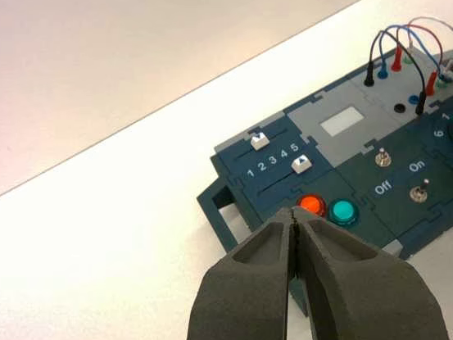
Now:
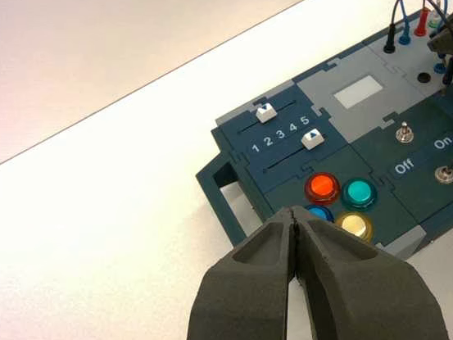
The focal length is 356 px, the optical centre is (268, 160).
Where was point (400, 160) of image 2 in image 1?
[379, 181]
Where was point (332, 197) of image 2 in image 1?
[319, 216]
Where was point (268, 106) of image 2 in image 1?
[261, 135]
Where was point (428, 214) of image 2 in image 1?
[405, 229]
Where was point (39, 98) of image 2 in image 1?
[51, 129]
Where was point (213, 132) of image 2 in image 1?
[212, 159]
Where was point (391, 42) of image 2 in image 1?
[370, 76]
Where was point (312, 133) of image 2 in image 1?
[301, 158]
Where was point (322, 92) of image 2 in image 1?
[310, 121]
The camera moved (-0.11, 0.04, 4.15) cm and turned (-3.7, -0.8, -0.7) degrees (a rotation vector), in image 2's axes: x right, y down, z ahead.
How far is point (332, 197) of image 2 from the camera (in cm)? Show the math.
Same point in image 1: (319, 216)
Lens distortion: small
With the camera's turn undone = (319, 216) rotated by (3.7, 0.8, 0.7) degrees = (323, 193)
Disparity in x = 323 - 332 = -9 px, too small to triangulate
Depth ≈ 32.3 cm
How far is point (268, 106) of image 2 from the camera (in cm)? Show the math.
Same point in image 1: (261, 135)
Lens distortion: small
With the camera's turn undone = (261, 135) rotated by (3.7, 0.8, 0.7) degrees = (266, 112)
Disparity in y = 112 - 106 = 6 px, too small to triangulate
Depth ≈ 37.3 cm
